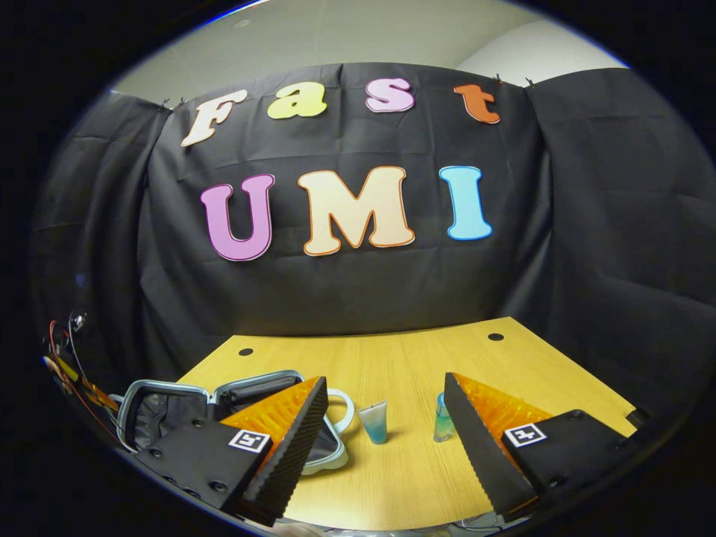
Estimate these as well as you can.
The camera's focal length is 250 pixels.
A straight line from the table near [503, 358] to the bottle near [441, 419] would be 0.392 m long.
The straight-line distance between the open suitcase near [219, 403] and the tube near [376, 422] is 0.348 m.
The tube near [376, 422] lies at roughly 0.318 m from the camera.
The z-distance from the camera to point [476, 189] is 0.792 m.
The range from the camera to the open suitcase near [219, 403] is 0.385 m.
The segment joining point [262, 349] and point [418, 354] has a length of 0.526 m.
